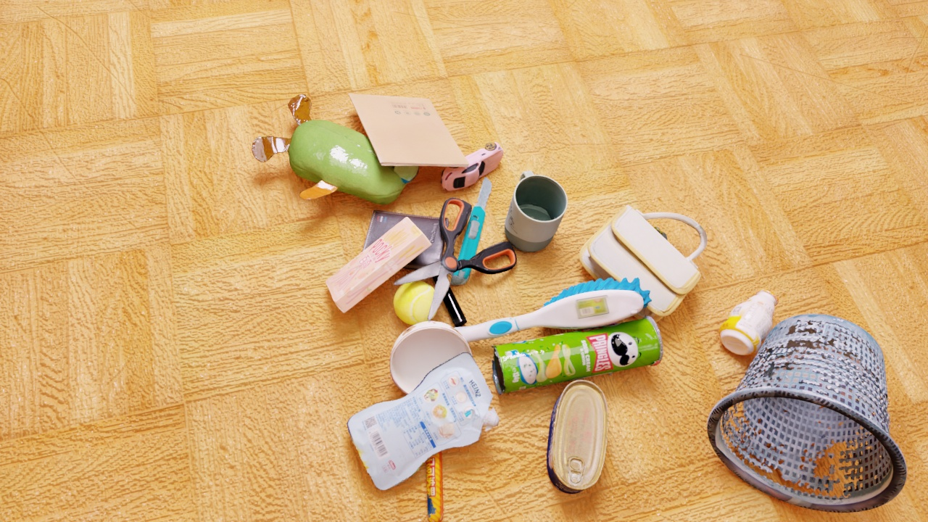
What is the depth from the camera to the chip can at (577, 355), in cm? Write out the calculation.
Edges: (492, 371), (662, 339)
Real size parallel to the image plane ≈ 24.4 cm
Size in pixels = √((662 - 492)² + (371 - 339)²) = 173 px
Focal length ≈ 670 px
Depth = focal length × real size / size in pixels = 670 × 24.4 / 173 = 94.5 cm
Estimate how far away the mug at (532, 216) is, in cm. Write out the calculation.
Edges: (548, 177), (522, 251)
Real size parallel to the image plane ≈ 12.2 cm
Size in pixels = √((548 - 522)² + (251 - 177)²) = 78 px
Depth = focal length × real size / size in pixels = 670 × 12.2 / 78 = 104.8 cm
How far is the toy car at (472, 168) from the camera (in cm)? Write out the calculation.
Edges: (442, 186), (503, 150)
Real size parallel to the image plane ≈ 11.6 cm
Size in pixels = √((503 - 442)² + (186 - 150)²) = 71 px
Depth = focal length × real size / size in pixels = 670 × 11.6 / 71 = 109.5 cm
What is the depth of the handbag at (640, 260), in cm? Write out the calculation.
Edges: (602, 226), (696, 285)
Real size parallel to the image plane ≈ 16.9 cm
Size in pixels = √((696 - 602)² + (285 - 226)²) = 111 px
Depth = focal length × real size / size in pixels = 670 × 16.9 / 111 = 102.0 cm
